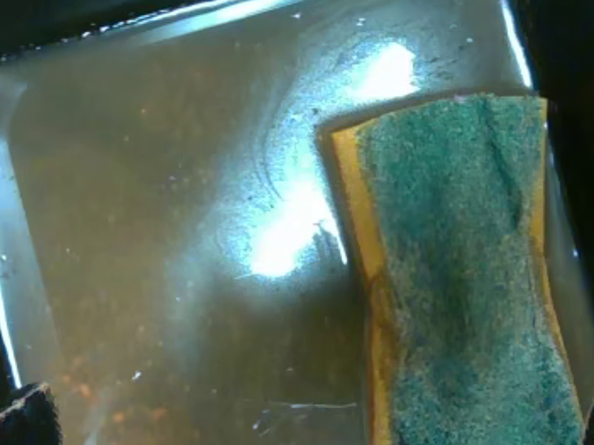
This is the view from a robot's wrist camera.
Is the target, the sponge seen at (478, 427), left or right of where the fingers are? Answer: Right for the sponge seen at (478, 427).
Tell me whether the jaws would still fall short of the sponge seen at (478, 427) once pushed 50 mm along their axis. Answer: No.
